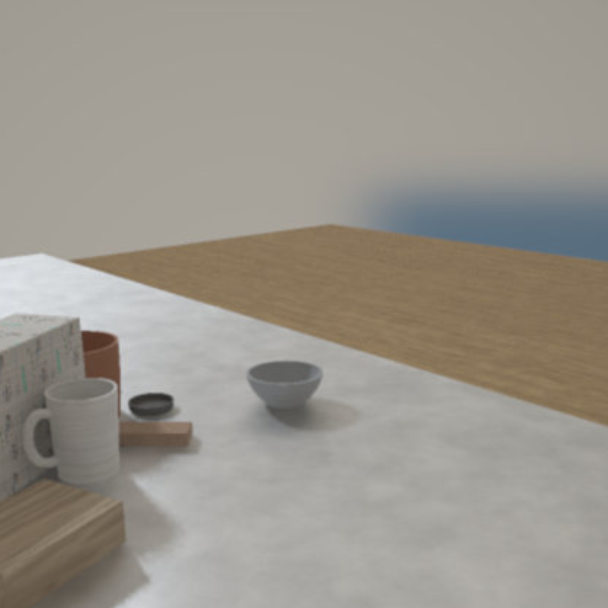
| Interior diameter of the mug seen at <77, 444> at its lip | 65 mm |
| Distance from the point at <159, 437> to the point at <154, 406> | 120 mm |
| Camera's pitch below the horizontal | 13 deg |
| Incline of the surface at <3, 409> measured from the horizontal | 90 deg |
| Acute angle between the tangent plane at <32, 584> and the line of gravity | 0 deg |
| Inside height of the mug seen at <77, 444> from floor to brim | 85 mm |
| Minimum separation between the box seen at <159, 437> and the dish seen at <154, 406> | 54 mm |
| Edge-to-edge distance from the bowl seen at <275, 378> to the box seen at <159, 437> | 100 mm |
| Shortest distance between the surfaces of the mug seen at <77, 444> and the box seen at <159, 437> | 30 mm |
